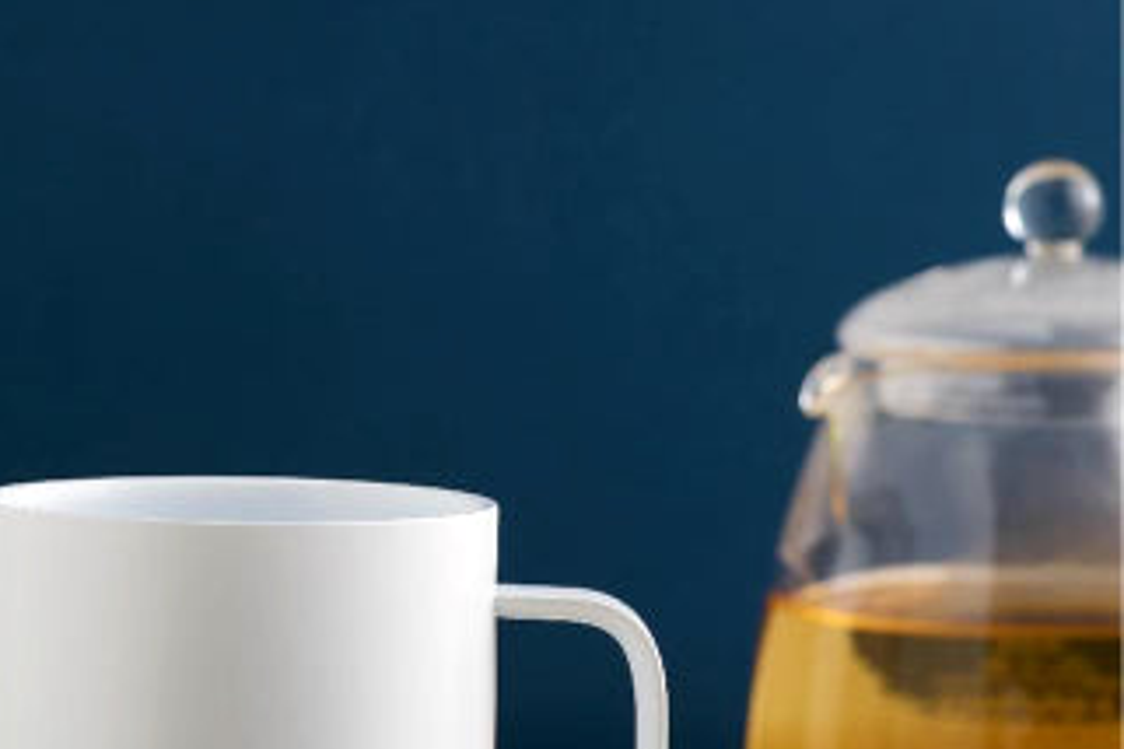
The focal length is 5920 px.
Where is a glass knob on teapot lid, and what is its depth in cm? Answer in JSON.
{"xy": [1052, 208], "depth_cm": 127.1}
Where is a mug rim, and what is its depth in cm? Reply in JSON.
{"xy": [236, 502], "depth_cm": 95.5}
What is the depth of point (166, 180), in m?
1.502
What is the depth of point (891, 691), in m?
1.226
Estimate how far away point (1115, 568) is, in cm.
123.4
